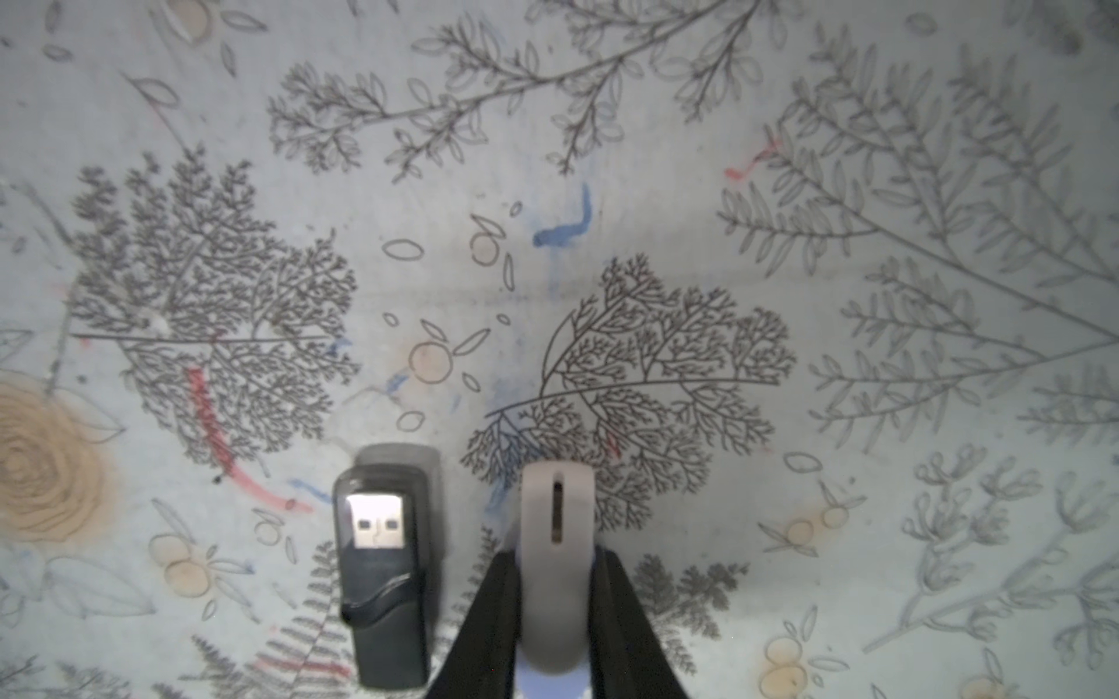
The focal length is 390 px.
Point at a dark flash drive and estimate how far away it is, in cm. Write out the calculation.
Pixel: (382, 493)
Edges: (340, 572), (429, 567)
Size in pixels = √((429 − 340)² + (572 − 567)²) = 89 px
True size ≈ 1.9 cm
Depth = focal length × true size / size in pixels = 390 × 1.9 / 89 = 8.3 cm
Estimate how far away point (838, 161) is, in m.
0.078
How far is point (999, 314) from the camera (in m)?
0.085
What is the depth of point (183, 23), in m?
0.071
